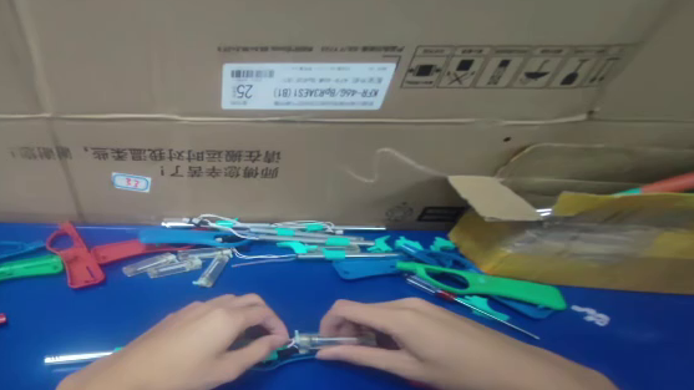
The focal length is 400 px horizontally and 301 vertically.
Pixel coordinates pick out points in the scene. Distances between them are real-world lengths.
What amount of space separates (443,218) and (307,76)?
28.3cm

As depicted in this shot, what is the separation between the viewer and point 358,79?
403 millimetres

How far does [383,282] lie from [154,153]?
29.7 cm

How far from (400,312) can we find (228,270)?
0.619ft

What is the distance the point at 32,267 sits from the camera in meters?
0.326

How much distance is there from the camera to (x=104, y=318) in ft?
0.964

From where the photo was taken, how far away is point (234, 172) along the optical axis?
0.435 m

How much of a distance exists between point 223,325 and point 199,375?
0.144ft

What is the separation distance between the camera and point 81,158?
1.252 ft

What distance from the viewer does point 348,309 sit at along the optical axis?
11.27 inches

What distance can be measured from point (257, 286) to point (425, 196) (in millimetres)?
243

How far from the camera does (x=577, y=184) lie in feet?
1.834

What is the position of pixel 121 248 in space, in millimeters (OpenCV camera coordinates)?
(-237, 69, 386)

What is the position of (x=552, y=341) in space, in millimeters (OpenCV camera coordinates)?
(174, 175, 411)

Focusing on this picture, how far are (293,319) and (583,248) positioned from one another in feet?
0.928

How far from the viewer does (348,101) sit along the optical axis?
1.354 feet

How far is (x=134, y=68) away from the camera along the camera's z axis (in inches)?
67.37

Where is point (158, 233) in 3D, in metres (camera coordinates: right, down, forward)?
(-0.209, 0.052, 0.426)
